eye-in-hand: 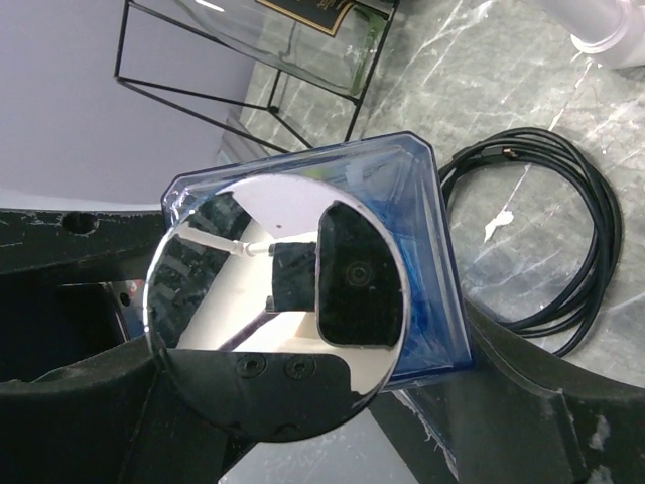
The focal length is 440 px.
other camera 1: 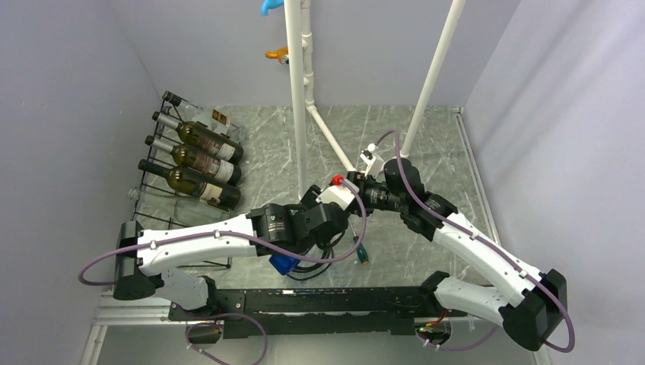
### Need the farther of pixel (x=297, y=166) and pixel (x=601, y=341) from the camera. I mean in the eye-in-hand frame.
Pixel (x=601, y=341)

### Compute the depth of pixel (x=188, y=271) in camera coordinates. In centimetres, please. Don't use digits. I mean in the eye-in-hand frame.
Nine centimetres

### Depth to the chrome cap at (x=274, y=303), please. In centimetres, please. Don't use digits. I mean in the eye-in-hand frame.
Eight centimetres

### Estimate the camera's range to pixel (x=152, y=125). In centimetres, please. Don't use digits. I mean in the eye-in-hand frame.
Seventy-one centimetres

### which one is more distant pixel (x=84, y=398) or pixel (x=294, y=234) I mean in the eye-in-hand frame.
Pixel (x=294, y=234)

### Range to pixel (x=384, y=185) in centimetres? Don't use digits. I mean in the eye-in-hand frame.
Ten centimetres

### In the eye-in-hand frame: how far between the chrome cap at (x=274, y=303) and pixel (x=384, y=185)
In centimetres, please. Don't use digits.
Four centimetres

